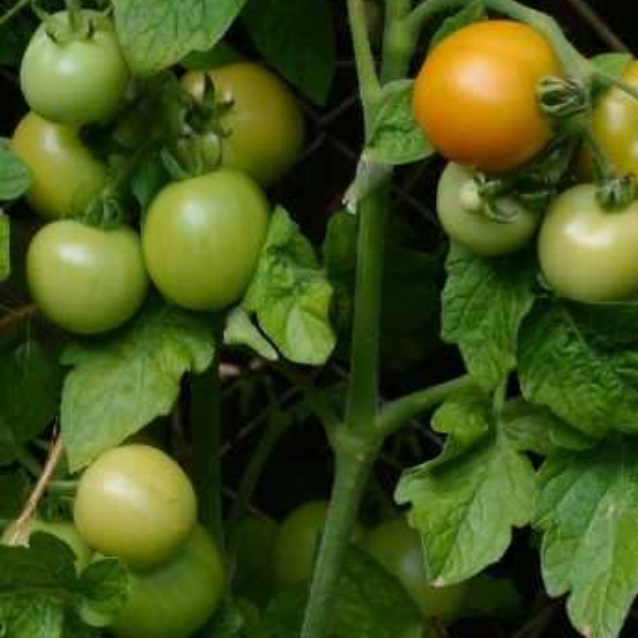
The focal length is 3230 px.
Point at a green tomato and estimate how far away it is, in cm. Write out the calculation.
Location: (206, 239)
Edge pixels: (178, 306), (233, 171)
Apparent size = sqrt((233 - 178)^2 + (306 - 171)^2) = 146 px
Physical size ≈ 5.7 cm
Depth = focal length * physical size / apparent size = 3230 * 5.7 / 146 = 126.1 cm
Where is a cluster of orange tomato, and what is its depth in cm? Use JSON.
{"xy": [520, 132], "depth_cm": 117.3}
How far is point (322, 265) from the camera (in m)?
1.309
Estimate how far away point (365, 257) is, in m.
1.286
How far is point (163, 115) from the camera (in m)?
1.297
